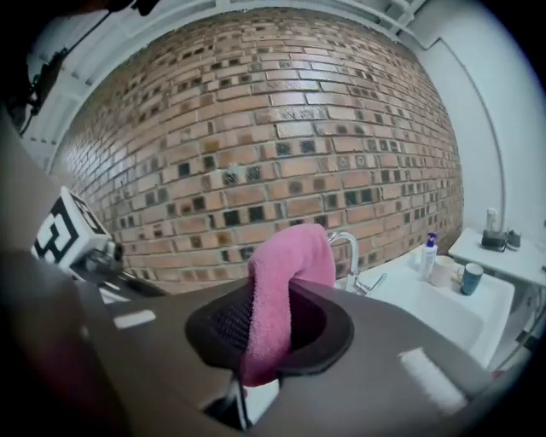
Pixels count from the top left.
Say whether the cloth at [287, 274] sits closer to the lens than the spot at [167, 235] does. Reply YES or NO.
YES
Could you estimate how far the faucet at [354, 255] is from the camera?
~338 mm
How much distance separates the camera from the spot at [258, 310]?
~74 mm
Measure the spot at [167, 235] to the faucet at [354, 255], straight line.
~619 mm
